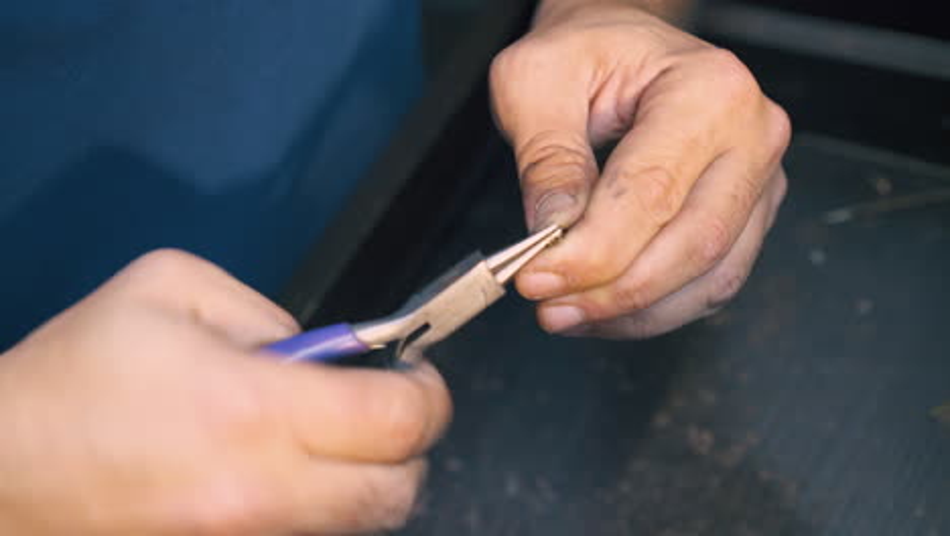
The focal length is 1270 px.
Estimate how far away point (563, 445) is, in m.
0.46
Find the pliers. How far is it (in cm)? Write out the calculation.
Position in the image: (423, 309)
Opposite edges: (289, 360), (561, 234)
Apparent size = sqrt((561 - 289)^2 + (360 - 234)^2) = 300 px
Real size: about 8.0 cm
Depth = focal length * real size / apparent size = 1270 * 8.0 / 300 = 33.9 cm
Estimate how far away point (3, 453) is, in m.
0.30
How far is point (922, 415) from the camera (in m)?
0.46
